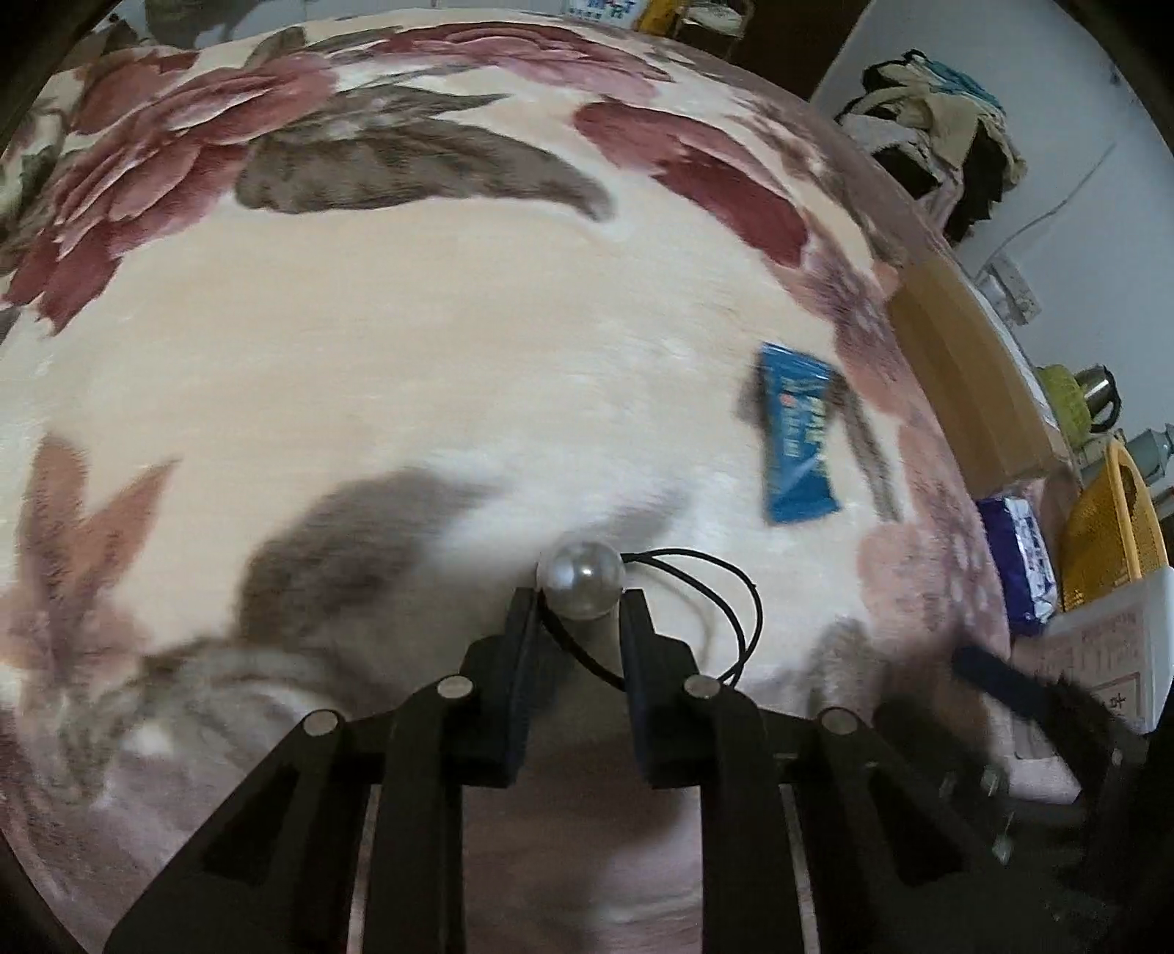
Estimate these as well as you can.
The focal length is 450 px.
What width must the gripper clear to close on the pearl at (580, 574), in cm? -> 2.6 cm.
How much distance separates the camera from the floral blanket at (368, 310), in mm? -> 164 mm.
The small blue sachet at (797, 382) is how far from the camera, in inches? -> 7.1 in.
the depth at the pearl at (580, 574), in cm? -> 12.6 cm.
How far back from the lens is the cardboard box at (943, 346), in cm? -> 24.0 cm.
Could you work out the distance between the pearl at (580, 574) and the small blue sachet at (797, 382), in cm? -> 13.1 cm.
